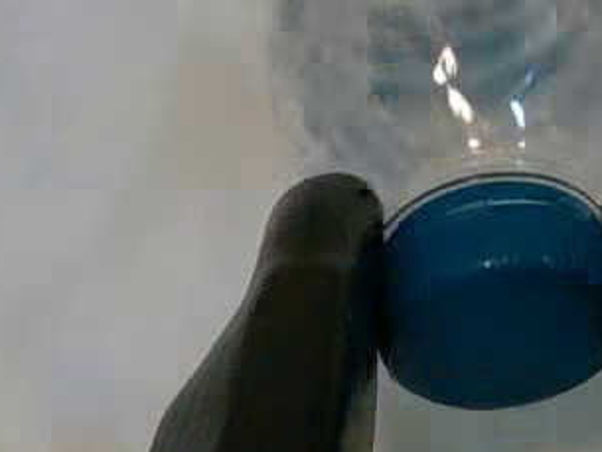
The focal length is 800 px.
How far away from the viewer does the spot at pixel (139,119) sit? Tell me briefly. Answer: Depth: 19.6 centimetres.
Please report the distance between the lens and the spot at pixel (579,206). Tell me briefly. Answer: Somewhere near 8.9 centimetres.
The spot at pixel (74,423) or the spot at pixel (22,121), which one's closer? Tell me briefly. Answer: The spot at pixel (74,423) is nearer the lens.
What's the range from the camera to the spot at pixel (32,113)? Tell me briefly. Answer: 20.6 centimetres or so.
Estimate how far from the lens the spot at pixel (117,269) is. Tell me briefly. Answer: It's about 17.5 centimetres away.
the depth at the spot at pixel (66,263)? Tell me briefly. Answer: It's about 17.9 centimetres away.
